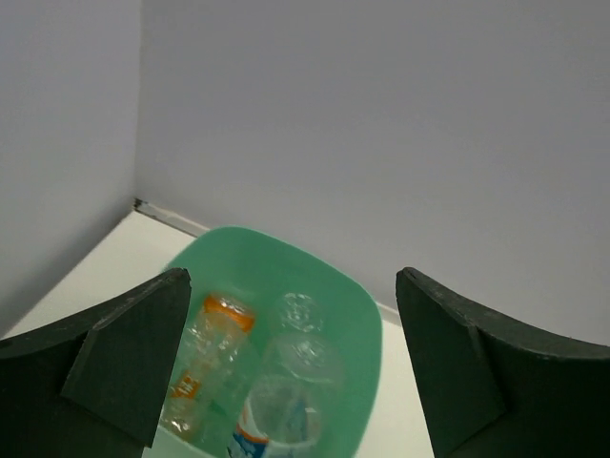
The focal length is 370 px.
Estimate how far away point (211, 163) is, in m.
0.66
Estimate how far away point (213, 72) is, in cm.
55.0
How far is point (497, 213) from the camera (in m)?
0.58
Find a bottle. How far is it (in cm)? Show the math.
Location: (289, 405)
Endpoints: (253, 388), (329, 418)
Size in the image = √((329 - 253)² + (418 - 388)²) = 82 px
True size ≈ 7.7 cm
Depth = focal length · true size / size in the image = 370 · 7.7 / 82 = 34.7 cm
